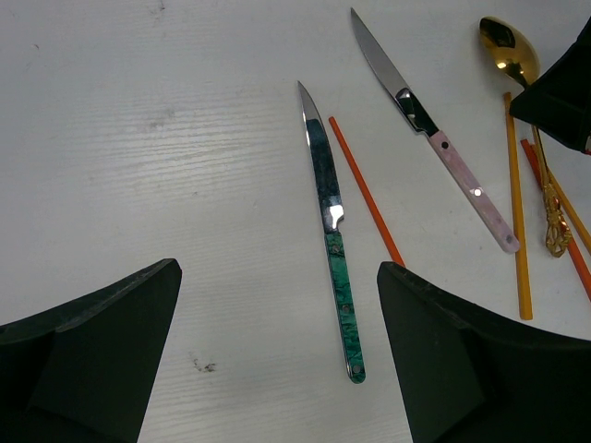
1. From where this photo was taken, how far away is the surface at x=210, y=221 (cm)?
27.1 cm
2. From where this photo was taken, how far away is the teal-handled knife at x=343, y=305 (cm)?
27.3 cm
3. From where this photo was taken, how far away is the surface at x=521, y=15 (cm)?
30.2 cm
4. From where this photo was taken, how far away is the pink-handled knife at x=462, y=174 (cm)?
29.0 cm
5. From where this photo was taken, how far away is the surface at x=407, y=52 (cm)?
29.1 cm
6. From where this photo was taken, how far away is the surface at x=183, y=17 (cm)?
27.4 cm
